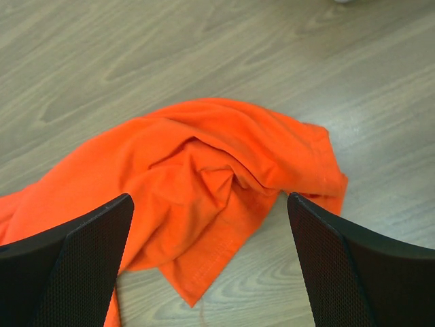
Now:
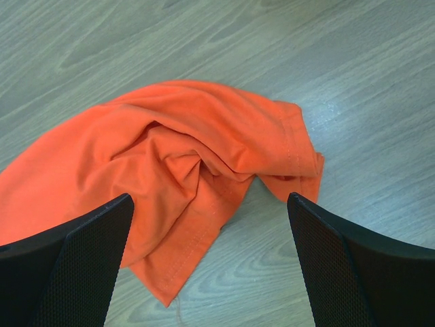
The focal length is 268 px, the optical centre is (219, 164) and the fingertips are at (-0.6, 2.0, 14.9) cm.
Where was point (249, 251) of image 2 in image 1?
[272, 261]
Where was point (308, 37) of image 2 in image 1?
[337, 65]
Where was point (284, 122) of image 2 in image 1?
[312, 143]
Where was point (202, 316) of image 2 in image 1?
[223, 318]
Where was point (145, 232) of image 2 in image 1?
[176, 236]
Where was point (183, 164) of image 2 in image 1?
[217, 177]
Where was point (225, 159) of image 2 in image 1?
[255, 174]
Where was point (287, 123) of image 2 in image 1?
[315, 144]
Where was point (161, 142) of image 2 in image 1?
[198, 156]
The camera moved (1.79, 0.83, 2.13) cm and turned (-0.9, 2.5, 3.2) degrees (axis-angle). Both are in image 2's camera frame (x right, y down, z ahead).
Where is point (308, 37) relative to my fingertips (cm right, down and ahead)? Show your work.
In image 1: (337, 65)
Lens distortion: small
With the camera's turn undone = (337, 65) rotated by (0.9, -2.5, -3.2) degrees = (318, 56)
Disparity in y = 56 - 37 = 19 px
Pixels from centre = 56 - 164 = -108 px
Depth = (focal length × move down - pixels from centre × move ahead) / disparity = (268 × 0.83 - (-108) × 2.13) / 19 = (222.44 - (-230.04)) / 19 = 452.48 / 19 = 23.8 cm
Right of the camera ≈ 8.0 cm
Down from the camera ≈ -11.4 cm
From the fingertips = (right, down, depth) - fingertips = (8.0, -11.4, 23.8) - (-0.6, 2.0, 14.9) = (8.6, -13.4, 8.9) cm
Would closing now pinch that exact spot? no
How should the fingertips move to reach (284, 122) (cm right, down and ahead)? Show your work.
In image 1: (312, 143)
Lens distortion: small
With the camera's turn undone = (312, 143) rotated by (0.9, -2.5, -3.2) degrees = (298, 134)
Disparity in x = 298 - 284 = 14 px
Pixels from centre = 298 - 219 = 79 px
Depth = (focal length × move right - pixels from centre × move ahead) / disparity = (268 × 1.79 - 79 × 2.13) / 14 = (479.72 - 168.27) / 14 = 311.45 / 14 = 22.2 cm
Right of the camera = (x - centre x) × depth / focal length = (284 - 219) × 22.2 / 268 = 5.4 cm
Down from the camera = (y - centre y) × depth / focal length = (122 - 164) × 22.2 / 268 = -3.5 cm
From the fingertips = (right, down, depth) - fingertips = (5.4, -3.5, 22.2) - (-0.6, 2.0, 14.9) = (6.0, -5.5, 7.3) cm
Would closing now pinch that exact spot? no
